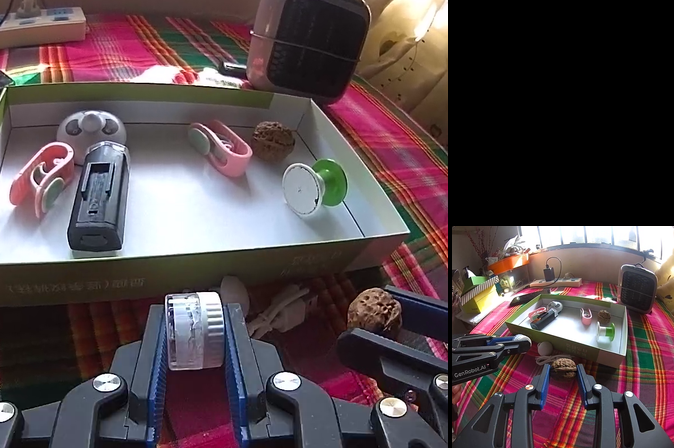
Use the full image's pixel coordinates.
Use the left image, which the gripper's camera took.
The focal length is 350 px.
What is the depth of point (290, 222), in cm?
21.6
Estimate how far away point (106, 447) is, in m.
0.064
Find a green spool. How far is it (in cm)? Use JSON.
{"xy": [313, 187], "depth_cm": 20.6}
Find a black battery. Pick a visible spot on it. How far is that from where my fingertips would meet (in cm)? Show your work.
Where the fingertips would meet: pixel (192, 316), depth: about 13.1 cm
Black battery: pixel (100, 203), depth: about 16.7 cm
Ahead = object depth - fingertip depth = 16.7 - 13.1 = 3.6 cm
Right of the fingertips: about -4.5 cm
Down from the fingertips: about -4.5 cm
Total distance = sqrt(ahead^2 + right^2 + down^2) = sqrt(3.6^2 + (-4.5)^2 + (-4.5)^2) = 7.3 cm
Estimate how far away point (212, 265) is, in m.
0.150
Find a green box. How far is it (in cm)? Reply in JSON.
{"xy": [136, 282], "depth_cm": 14.6}
